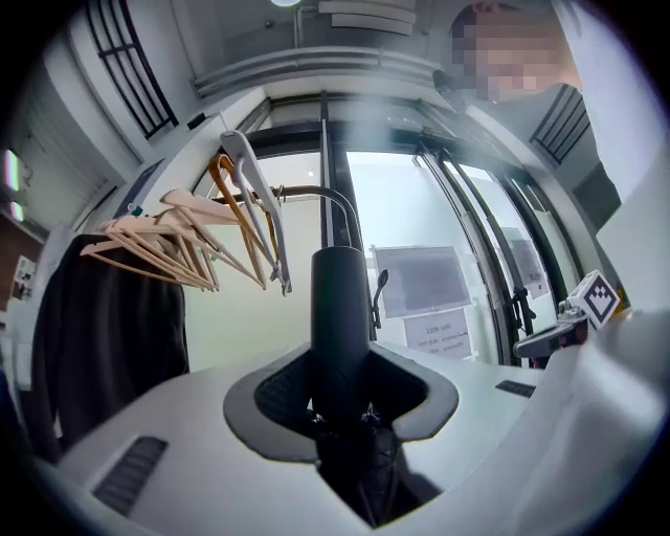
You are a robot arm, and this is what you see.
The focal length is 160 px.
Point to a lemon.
I can't answer that: there isn't a lemon in the photo.
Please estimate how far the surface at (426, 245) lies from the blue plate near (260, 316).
The camera can't see the blue plate from here.
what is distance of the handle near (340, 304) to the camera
Around 9.1 cm.
